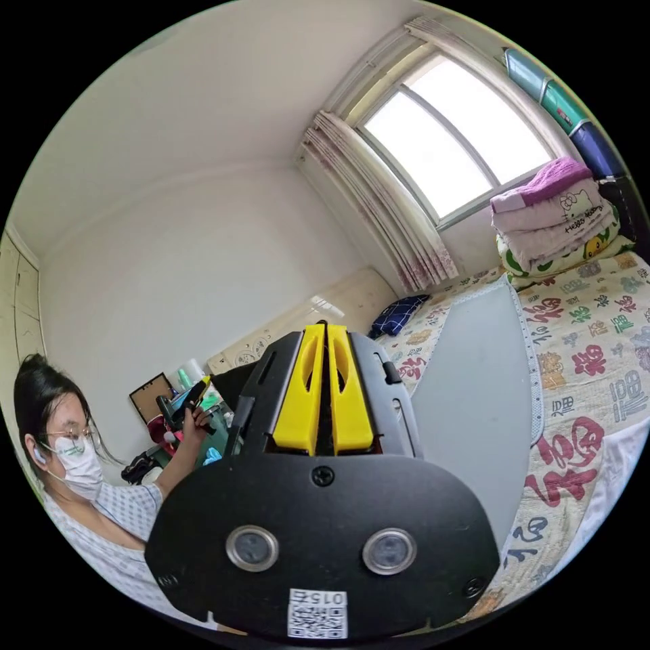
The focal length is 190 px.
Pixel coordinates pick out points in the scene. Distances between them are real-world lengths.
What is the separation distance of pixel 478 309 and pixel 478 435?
0.882m

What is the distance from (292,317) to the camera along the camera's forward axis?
1617mm

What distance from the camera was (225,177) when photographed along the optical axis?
5.290 ft

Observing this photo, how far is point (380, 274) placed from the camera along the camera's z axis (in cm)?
220.2

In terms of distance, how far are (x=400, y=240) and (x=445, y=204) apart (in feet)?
2.199

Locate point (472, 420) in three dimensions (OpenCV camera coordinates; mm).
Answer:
(445, 267, 423)

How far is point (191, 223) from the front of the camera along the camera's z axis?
54.56 inches

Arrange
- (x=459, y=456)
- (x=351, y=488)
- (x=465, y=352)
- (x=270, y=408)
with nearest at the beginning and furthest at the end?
(x=351, y=488) → (x=270, y=408) → (x=459, y=456) → (x=465, y=352)

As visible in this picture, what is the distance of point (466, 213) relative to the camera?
1.207 meters

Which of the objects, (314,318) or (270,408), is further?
(314,318)

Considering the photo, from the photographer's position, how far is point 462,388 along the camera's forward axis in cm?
56.0

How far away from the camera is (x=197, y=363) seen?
1248 mm

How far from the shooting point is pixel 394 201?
4.964 ft

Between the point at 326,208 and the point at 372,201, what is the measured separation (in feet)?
2.289

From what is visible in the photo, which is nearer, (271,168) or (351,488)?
(351,488)

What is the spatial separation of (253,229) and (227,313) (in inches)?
35.05

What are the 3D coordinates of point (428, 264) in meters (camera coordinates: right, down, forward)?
(1.007, -0.618, 1.603)

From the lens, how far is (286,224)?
1835 mm

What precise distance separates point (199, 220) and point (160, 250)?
46.8 cm

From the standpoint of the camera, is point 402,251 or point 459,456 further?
point 402,251

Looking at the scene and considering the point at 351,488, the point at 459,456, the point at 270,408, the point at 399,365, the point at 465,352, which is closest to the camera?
the point at 351,488

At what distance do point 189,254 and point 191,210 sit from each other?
0.542 meters

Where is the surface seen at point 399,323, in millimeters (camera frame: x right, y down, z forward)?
(656, -54, 1559)
